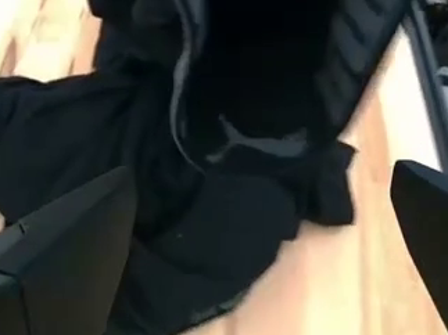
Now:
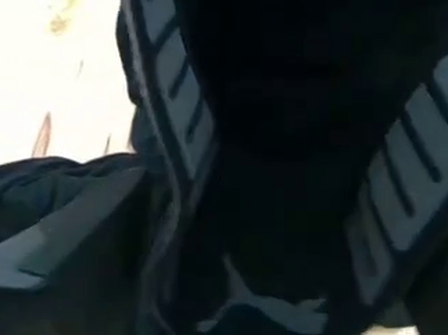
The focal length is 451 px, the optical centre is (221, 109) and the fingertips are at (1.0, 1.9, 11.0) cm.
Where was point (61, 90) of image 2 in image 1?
[25, 17]
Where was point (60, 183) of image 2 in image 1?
[22, 97]
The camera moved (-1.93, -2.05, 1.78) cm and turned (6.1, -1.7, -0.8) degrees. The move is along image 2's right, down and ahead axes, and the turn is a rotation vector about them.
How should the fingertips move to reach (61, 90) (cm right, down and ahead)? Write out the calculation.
In image 1: (25, 17)
Lens distortion: small
Corrected for the turn = (25, 17) rotated by (-6.1, 1.7, 0.8) degrees = (45, 64)
Disparity in y = 64 - 90 = -26 px
Pixels from centre = 64 - 109 = -45 px
Depth = (focal length · move down - pixels from centre · move ahead) / disparity = (451 · (-2.05) - (-45) · 1.78) / (-26) = (-924.55 - (-80.1)) / (-26) = -844.45 / (-26) = 32.5 cm
Right of the camera = (x - centre x) · depth / focal length = (61 - 221) · 32.5 / 451 = -11.5 cm
Down from the camera = (y - centre y) · depth / focal length = (90 - 109) · 32.5 / 451 = -1.4 cm
From the fingertips = (right, down, depth) - fingertips = (-11.5, -1.4, 32.5) - (1.0, 1.9, 11.0) = (-12.5, -3.3, 21.5) cm
Between the fingers? no
